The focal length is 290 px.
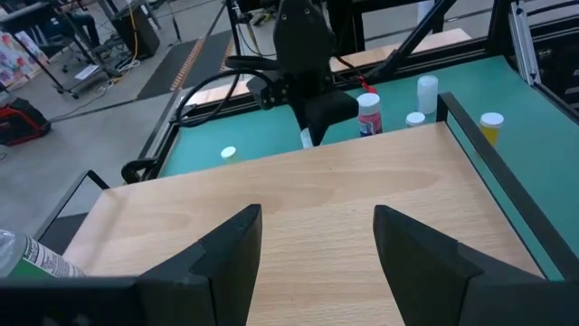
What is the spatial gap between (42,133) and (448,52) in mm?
3861

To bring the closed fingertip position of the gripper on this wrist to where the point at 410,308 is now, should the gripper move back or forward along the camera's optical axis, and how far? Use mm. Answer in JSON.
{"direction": "back", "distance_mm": 29}

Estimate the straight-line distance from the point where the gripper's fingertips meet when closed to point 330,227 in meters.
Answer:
0.134

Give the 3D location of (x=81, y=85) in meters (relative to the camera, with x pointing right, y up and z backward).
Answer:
(-2.657, 1.012, -3.665)

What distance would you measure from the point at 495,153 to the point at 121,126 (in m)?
3.070

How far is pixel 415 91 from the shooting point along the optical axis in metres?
0.565

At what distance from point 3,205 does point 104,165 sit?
85.9 centimetres

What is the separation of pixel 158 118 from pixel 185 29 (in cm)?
216.9

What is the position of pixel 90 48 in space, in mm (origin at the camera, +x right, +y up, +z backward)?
(-2468, 1438, -3557)

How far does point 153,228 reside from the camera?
0.289 meters

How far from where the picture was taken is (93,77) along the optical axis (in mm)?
3718

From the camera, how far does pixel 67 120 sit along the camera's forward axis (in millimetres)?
3161

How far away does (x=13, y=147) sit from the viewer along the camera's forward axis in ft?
9.954

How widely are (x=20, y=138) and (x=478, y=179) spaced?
13.551ft

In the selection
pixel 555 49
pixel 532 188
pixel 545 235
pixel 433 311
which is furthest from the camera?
pixel 555 49

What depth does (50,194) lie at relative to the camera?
2233 mm

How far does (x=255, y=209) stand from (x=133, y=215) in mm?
265

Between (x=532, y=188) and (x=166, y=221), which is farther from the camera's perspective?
(x=532, y=188)

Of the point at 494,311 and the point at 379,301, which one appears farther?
the point at 379,301

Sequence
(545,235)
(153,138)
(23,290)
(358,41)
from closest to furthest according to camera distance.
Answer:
1. (23,290)
2. (545,235)
3. (358,41)
4. (153,138)

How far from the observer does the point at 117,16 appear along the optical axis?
348.4 centimetres

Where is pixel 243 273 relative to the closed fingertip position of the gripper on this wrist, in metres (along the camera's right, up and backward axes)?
(-0.024, -0.011, 0.028)

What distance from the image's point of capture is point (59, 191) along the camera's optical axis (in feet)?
7.314

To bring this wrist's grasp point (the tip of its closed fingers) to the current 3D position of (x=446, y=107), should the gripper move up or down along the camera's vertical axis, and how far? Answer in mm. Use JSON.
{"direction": "up", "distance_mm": 74}

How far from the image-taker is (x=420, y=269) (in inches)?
2.96

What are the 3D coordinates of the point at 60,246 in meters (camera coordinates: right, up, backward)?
(-0.252, -0.088, -0.315)
